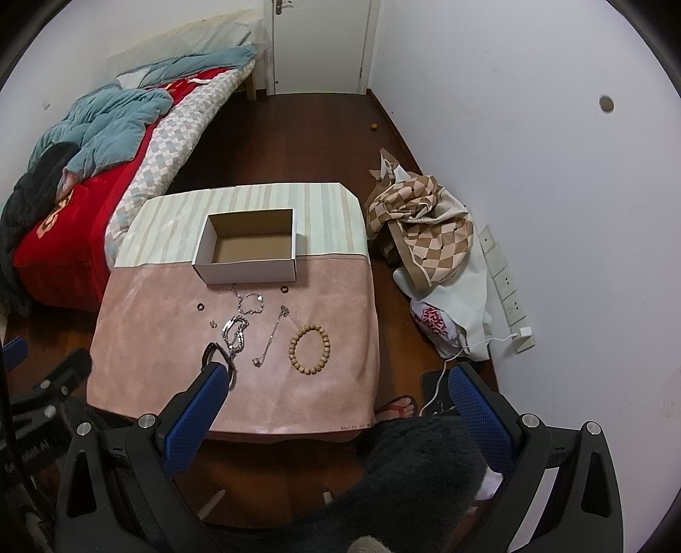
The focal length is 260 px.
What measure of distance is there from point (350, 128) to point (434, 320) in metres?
1.525

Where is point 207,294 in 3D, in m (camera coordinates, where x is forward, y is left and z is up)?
(0.453, 0.246, -0.009)

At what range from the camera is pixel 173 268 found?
1.550ft

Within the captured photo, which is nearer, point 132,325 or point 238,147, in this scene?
point 132,325

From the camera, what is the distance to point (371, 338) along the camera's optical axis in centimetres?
47.4

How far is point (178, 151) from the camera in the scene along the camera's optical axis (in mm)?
695

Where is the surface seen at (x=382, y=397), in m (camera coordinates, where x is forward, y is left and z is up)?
(0.806, -0.144, -0.354)

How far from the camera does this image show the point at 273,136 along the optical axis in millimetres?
1507

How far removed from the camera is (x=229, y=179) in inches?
49.96

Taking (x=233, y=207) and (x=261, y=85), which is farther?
(x=261, y=85)

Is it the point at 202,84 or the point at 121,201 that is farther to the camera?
the point at 202,84

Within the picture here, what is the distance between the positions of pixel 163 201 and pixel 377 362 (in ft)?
2.169

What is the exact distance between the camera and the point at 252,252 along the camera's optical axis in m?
0.502

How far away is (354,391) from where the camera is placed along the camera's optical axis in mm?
396

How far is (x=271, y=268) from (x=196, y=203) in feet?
1.071

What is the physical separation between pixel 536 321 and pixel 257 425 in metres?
0.745

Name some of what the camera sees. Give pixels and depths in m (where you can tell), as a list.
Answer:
- red blanket [76, 229]
- pendant [270, 338]: 0.425 m
- round wooden bead bracelet [310, 348]
- black band bracelet [215, 355]

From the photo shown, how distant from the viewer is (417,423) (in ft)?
1.231
